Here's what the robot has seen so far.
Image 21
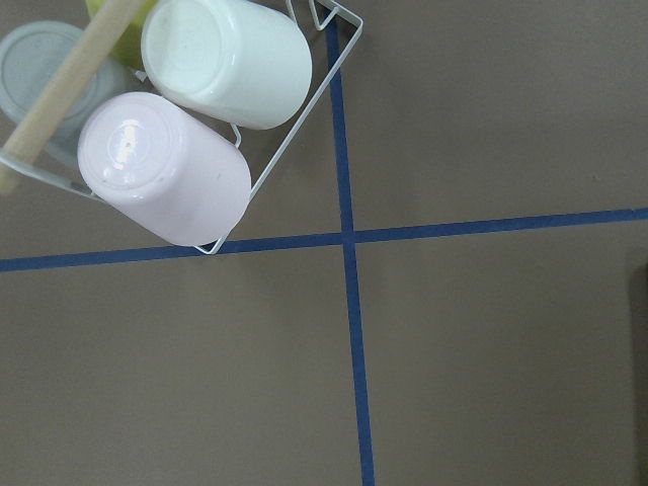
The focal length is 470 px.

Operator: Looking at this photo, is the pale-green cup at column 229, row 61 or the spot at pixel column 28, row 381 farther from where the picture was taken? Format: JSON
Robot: {"result": "spot at pixel column 28, row 381"}
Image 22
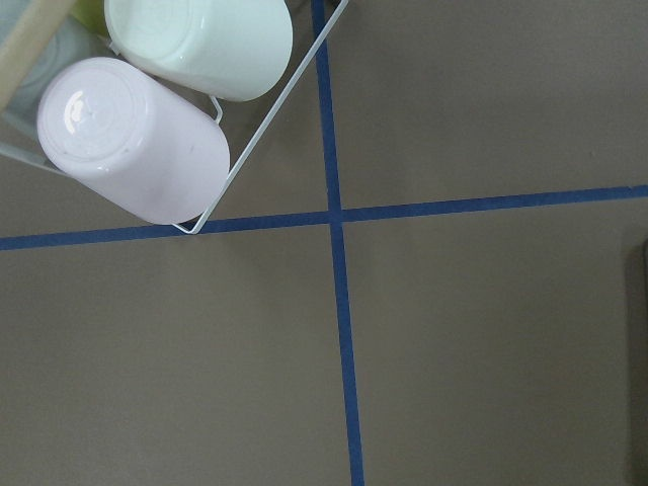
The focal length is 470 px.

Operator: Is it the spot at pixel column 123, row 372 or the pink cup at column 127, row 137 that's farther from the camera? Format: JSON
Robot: {"result": "spot at pixel column 123, row 372"}
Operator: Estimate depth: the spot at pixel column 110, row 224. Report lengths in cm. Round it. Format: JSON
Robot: {"result_cm": 37}
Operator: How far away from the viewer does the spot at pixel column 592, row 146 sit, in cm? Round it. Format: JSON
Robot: {"result_cm": 37}
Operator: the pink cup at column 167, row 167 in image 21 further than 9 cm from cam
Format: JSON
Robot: {"result": true}
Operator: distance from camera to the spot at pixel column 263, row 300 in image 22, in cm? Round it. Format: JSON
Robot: {"result_cm": 37}
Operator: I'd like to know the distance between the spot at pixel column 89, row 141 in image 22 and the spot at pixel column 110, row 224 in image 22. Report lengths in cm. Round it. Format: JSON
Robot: {"result_cm": 18}
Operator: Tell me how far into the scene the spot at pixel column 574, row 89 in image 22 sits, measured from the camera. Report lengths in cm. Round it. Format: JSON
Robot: {"result_cm": 37}
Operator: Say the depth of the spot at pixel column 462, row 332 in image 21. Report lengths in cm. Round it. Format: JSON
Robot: {"result_cm": 38}
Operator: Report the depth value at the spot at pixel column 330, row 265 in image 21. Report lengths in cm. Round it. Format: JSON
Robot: {"result_cm": 38}
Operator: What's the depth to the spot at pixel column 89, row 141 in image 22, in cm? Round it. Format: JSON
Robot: {"result_cm": 21}
